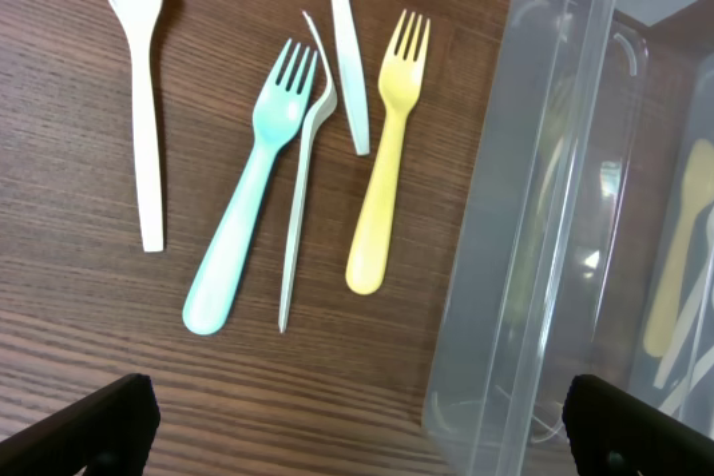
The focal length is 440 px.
Q: If a text caption were centered exactly between the yellow fork near (400, 78) and the teal fork near (281, 102), on which side of the caption would the teal fork near (281, 102) be: right or left?
A: left
Q: After rotating the image 360 degrees, does the yellow fork near (400, 78) appear to the left of the teal fork near (281, 102)?
A: no
